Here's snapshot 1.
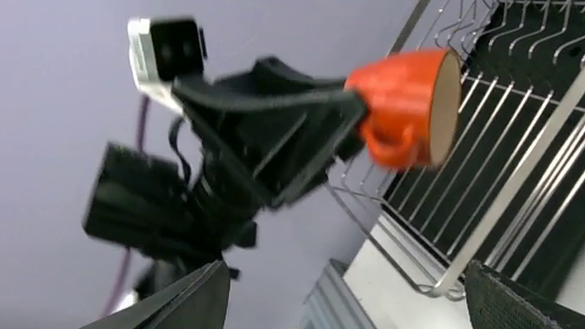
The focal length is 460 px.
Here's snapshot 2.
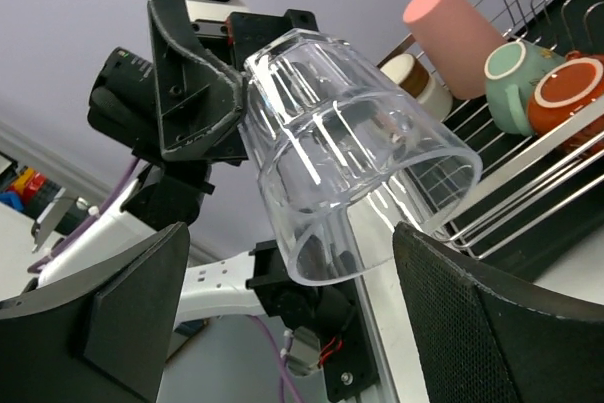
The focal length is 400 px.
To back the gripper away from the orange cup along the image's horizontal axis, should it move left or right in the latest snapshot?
left
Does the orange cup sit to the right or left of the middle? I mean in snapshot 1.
right
